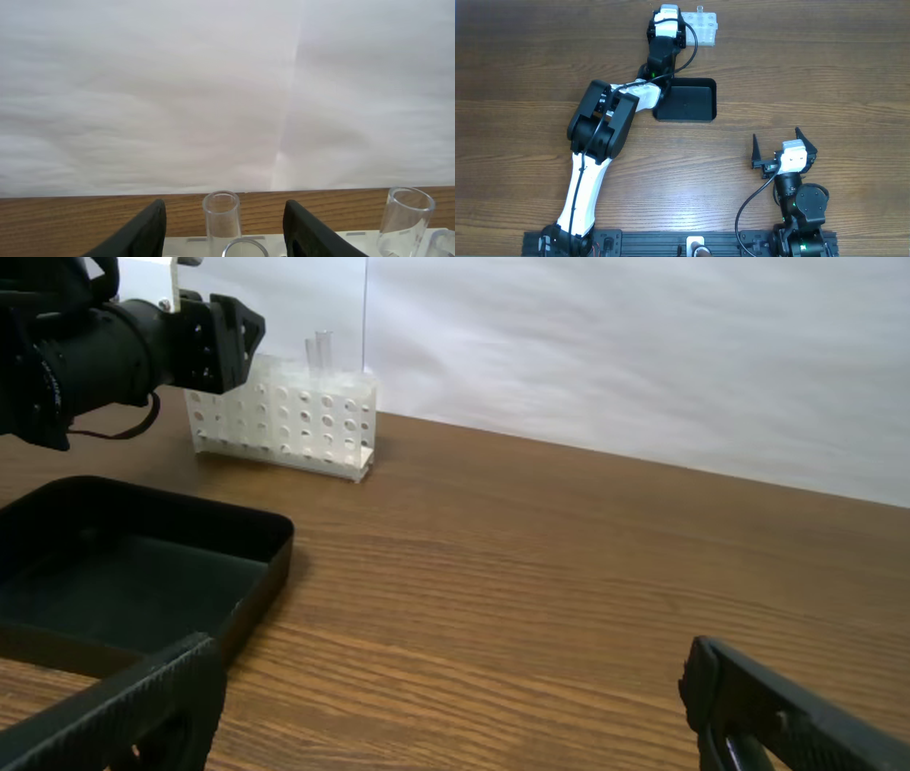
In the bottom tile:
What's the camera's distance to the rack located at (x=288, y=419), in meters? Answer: Maybe 0.465 meters.
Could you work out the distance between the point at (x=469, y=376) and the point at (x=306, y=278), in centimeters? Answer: Estimated: 22.4 centimeters.
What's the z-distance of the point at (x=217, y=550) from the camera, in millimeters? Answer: 364 millimeters, roughly.
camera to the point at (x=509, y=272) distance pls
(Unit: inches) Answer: 21.0 inches.
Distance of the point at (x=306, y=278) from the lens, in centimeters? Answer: About 56.2 centimeters.
